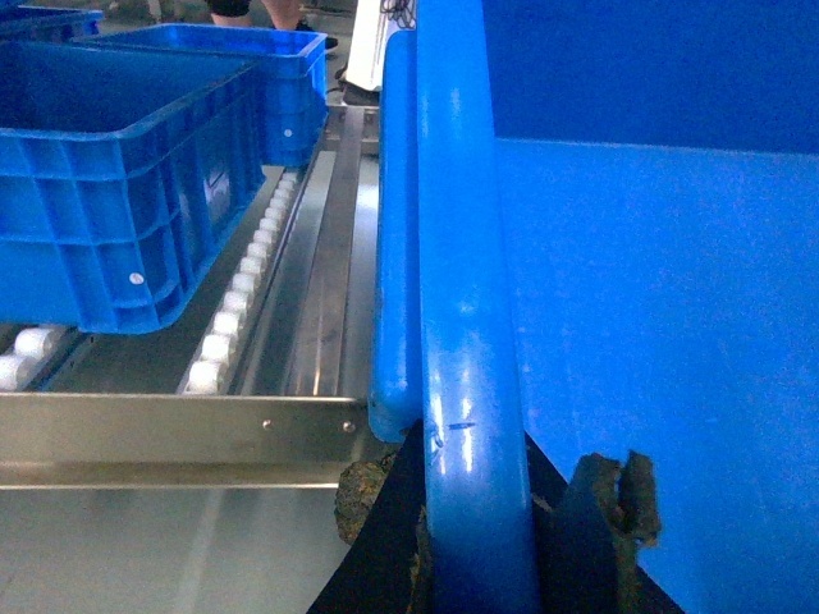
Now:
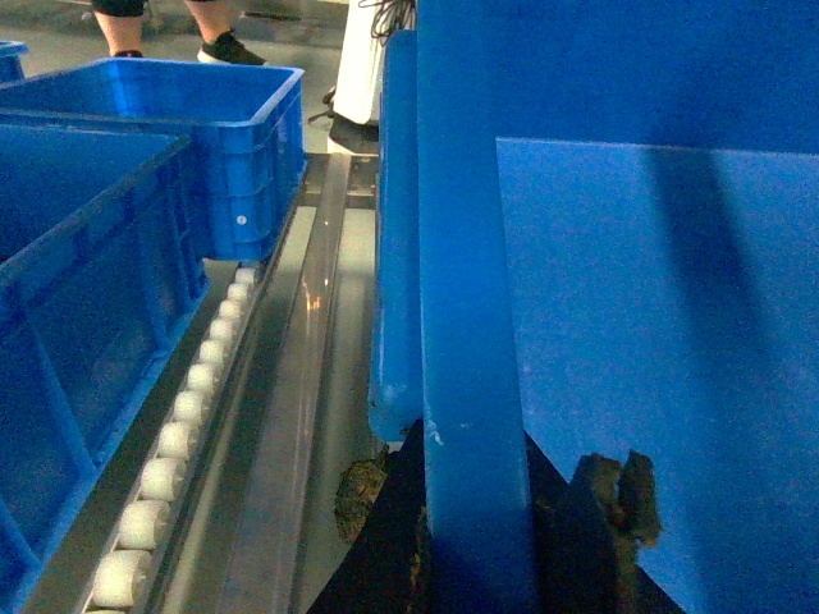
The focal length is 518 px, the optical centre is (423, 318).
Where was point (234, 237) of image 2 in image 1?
[282, 146]
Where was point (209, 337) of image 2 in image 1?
[267, 208]
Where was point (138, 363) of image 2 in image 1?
[228, 205]
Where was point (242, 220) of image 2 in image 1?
[288, 133]
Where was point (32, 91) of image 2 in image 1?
[122, 40]
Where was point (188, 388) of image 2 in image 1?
[258, 230]
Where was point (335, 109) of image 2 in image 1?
[347, 79]
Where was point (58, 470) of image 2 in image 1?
[197, 237]
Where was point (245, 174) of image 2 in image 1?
[292, 96]
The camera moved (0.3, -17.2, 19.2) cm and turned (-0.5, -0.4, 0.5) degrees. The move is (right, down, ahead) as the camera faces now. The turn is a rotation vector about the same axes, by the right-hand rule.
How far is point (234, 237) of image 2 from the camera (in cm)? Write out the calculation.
Match in image 1: (282, 146)
Lens distortion: small
Corrected for the turn = (282, 146) rotated by (0.5, 0.4, -0.5) degrees = (284, 143)
Shift in y = 143 − 237 = -94 px
Pixels from centre = 143 − 318 = -175 px
Depth = (focal length × move down − pixels from centre × move ahead) ÷ shift = (518 × (-17.2) − (-175) × 19.2) ÷ (-94) = (-8909.6 − (-3360)) ÷ (-94) = -5549.6 ÷ (-94) = 59.0 cm
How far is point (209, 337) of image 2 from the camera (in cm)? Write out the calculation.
Match in image 1: (267, 208)
Lens distortion: small
Corrected for the turn = (267, 208) rotated by (0.5, 0.4, -0.5) degrees = (270, 205)
Shift in y = 205 − 337 = -132 px
Pixels from centre = 205 − 318 = -113 px
Depth = (focal length × move down − pixels from centre × move ahead) ÷ shift = (518 × (-17.2) − (-113) × 19.2) ÷ (-132) = (-8909.6 − (-2169.6)) ÷ (-132) = -6740 ÷ (-132) = 51.1 cm
